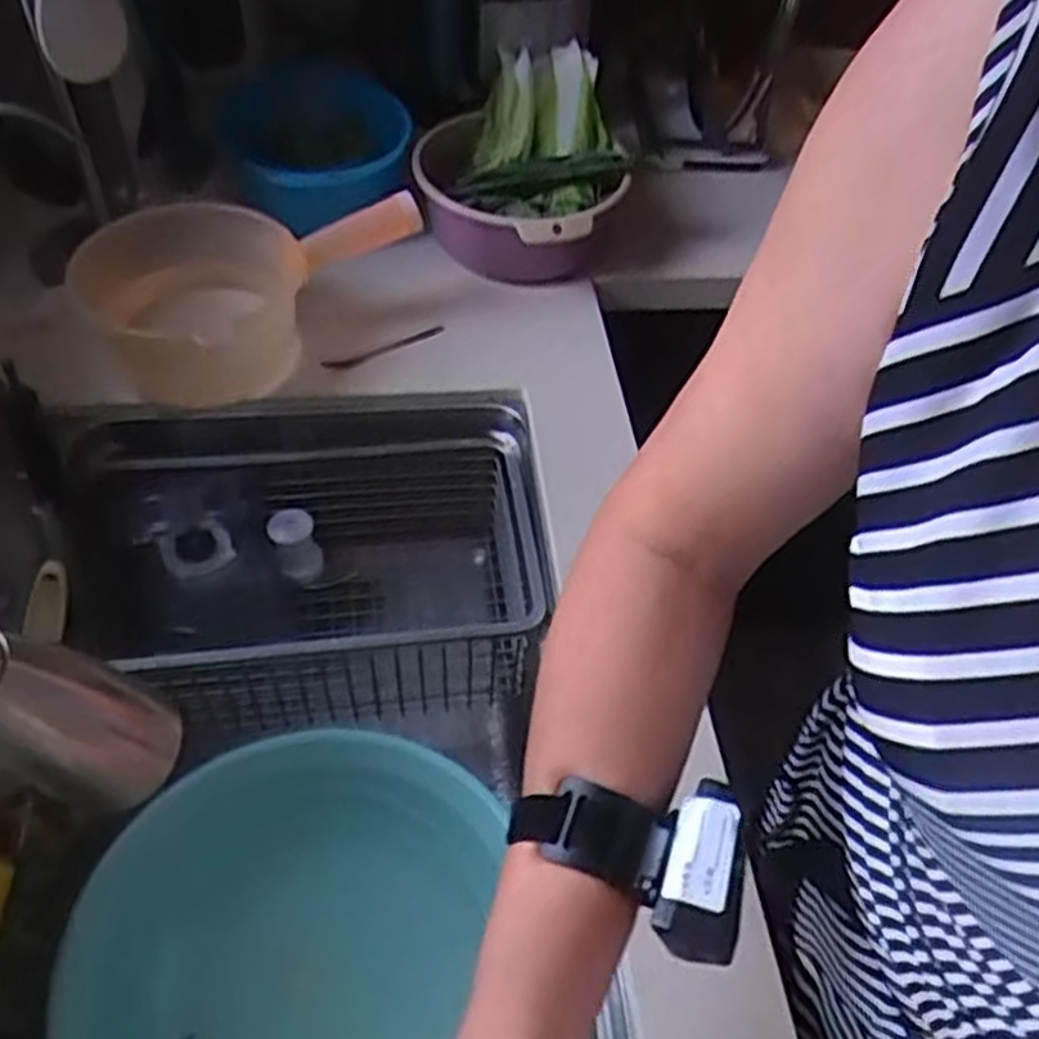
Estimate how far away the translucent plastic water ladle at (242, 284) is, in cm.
85.9
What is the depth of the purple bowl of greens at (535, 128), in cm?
96.5
